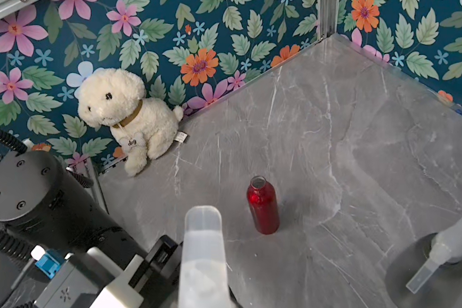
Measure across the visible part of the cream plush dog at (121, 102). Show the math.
Real size: about 22.4 cm
Endpoints: (95, 71), (164, 152)
Size in the image = sqrt((164 - 95)^2 + (152 - 71)^2) = 106 px
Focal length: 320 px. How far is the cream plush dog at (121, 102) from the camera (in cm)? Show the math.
Depth = focal length * real size / size in the image = 320 * 22.4 / 106 = 67.6 cm
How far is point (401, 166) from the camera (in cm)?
58.5
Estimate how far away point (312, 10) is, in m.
0.848
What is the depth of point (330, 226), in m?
0.556
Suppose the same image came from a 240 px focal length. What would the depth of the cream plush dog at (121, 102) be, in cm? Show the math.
Depth = focal length * real size / size in the image = 240 * 22.4 / 106 = 50.7 cm
